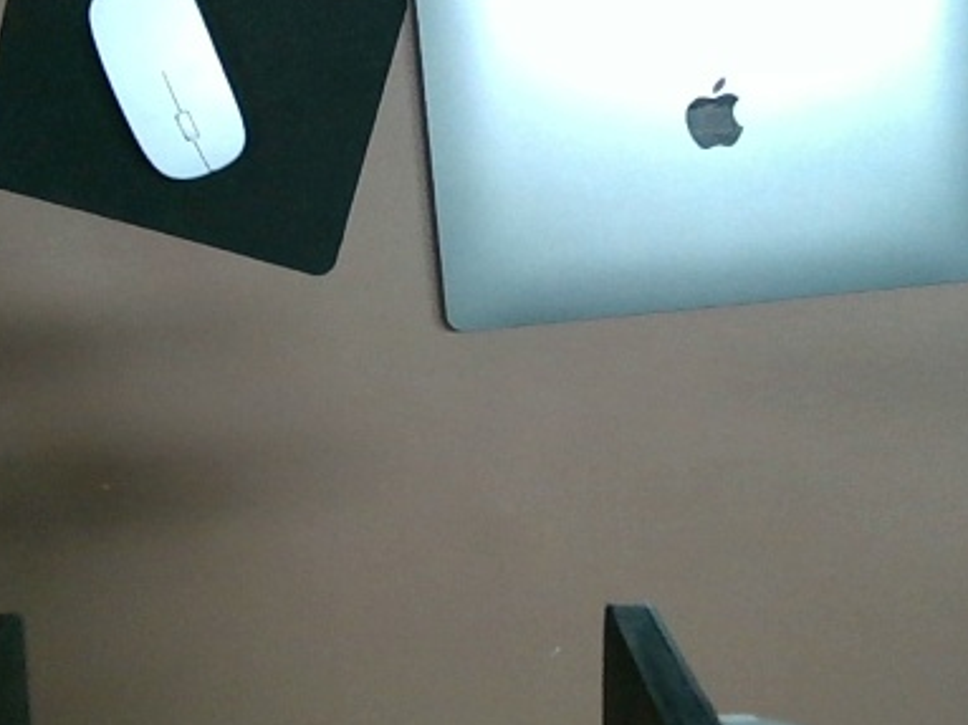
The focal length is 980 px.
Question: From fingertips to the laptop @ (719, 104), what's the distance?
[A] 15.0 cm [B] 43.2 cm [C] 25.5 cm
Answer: [B]

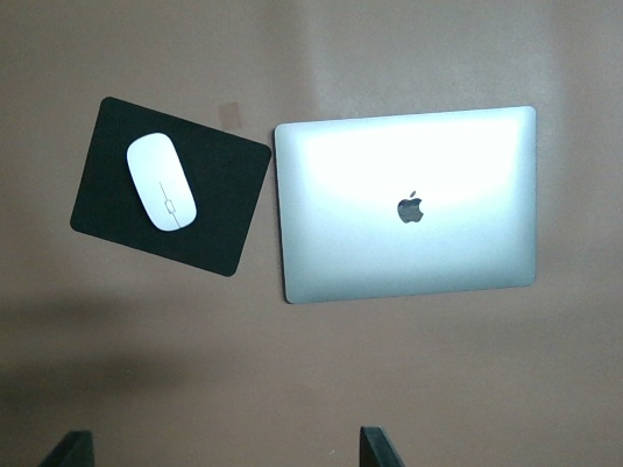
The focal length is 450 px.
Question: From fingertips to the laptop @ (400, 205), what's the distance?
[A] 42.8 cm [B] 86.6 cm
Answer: [A]

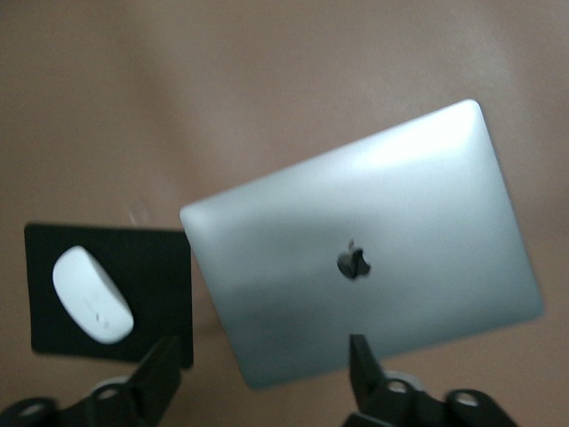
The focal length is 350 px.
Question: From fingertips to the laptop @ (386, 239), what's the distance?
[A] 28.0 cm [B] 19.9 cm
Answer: [B]

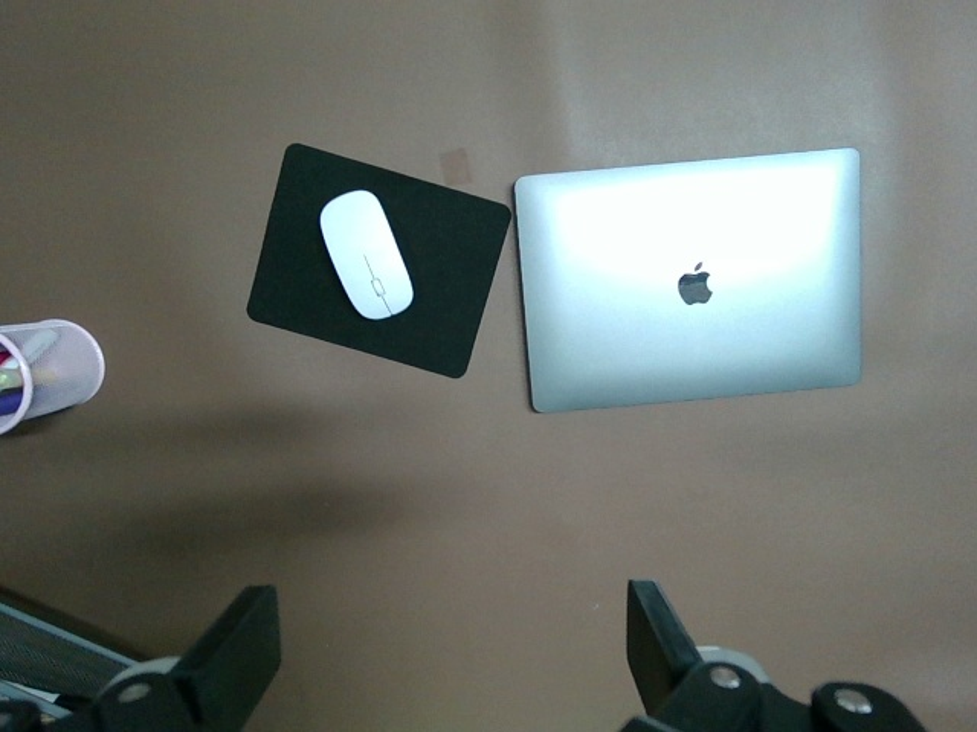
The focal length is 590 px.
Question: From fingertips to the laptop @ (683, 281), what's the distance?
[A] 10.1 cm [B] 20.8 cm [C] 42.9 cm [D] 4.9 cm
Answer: [C]

